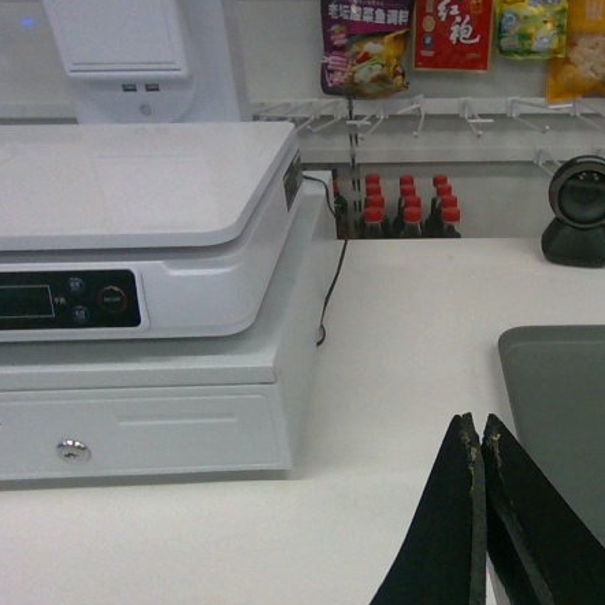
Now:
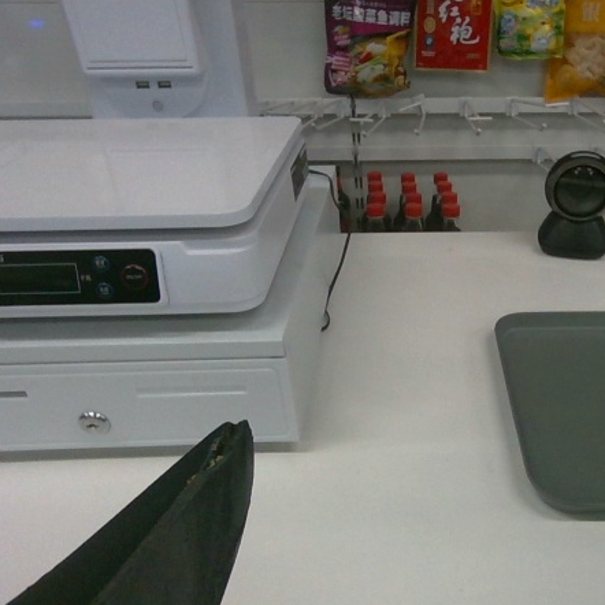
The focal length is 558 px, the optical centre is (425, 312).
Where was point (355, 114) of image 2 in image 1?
[352, 115]
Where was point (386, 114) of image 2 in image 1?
[384, 115]
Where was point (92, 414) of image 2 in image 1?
[70, 442]
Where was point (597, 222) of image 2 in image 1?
[602, 229]
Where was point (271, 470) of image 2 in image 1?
[262, 500]
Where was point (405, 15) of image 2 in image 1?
[404, 14]
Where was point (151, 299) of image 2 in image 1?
[131, 322]
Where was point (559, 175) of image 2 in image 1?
[563, 181]
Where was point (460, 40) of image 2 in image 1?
[460, 39]
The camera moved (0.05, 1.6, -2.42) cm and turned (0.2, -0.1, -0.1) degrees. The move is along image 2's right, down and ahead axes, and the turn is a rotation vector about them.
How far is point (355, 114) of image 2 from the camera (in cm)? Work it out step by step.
In image 1: (352, 115)
Lens distortion: small
Without the rotation = (352, 115) rotated by (-0.2, 0.1, 0.1) degrees = (353, 117)
Parallax in y = 117 - 114 = 3 px, too small to triangulate
Depth ≈ 112.0 cm
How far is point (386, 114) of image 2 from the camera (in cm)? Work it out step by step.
In image 1: (384, 115)
Lens distortion: small
Without the rotation = (384, 115) rotated by (-0.2, 0.1, 0.1) degrees = (385, 117)
Parallax in y = 117 - 114 = 3 px, too small to triangulate
Depth ≈ 112.3 cm
